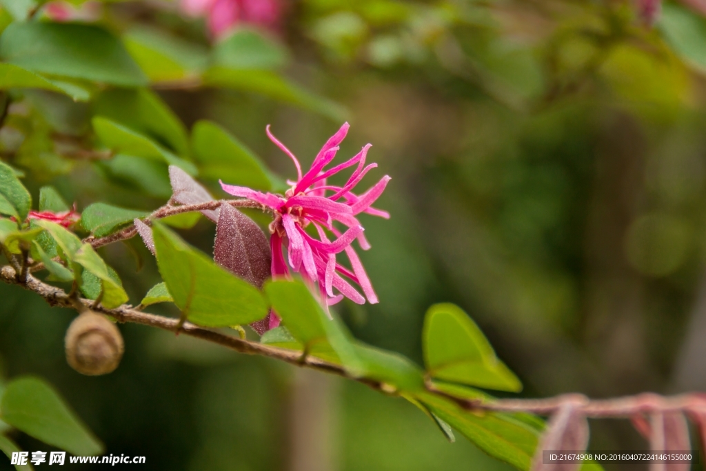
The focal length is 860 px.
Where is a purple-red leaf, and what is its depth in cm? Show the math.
Position in the image: (243, 252)
Endpoints: (226, 204), (268, 328)
Apparent span = √((268 - 226)² + (328 - 204)²) = 131 px
True span ≈ 2.1 cm
Distance = focal length · true span / apparent span = 860 · 2.1 / 131 = 13.8 cm
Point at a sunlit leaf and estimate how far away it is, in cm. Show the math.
Position in the image: (136, 144)
Endpoints: (92, 121), (196, 171)
Apparent span = √((196 - 92)² + (171 - 121)²) = 115 px
True span ≈ 2.3 cm
Distance = focal length · true span / apparent span = 860 · 2.3 / 115 = 17.2 cm
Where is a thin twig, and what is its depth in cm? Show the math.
Position in the image: (167, 213)
Endpoints: (83, 240), (265, 206)
Apparent span = √((265 - 83)² + (240 - 206)²) = 185 px
True span ≈ 3.0 cm
Distance = focal length · true span / apparent span = 860 · 3.0 / 185 = 13.9 cm
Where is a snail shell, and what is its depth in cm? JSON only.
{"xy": [93, 345], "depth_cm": 11.7}
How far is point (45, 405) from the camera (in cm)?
14.0
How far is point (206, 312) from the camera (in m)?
0.126
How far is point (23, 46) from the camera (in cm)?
16.5
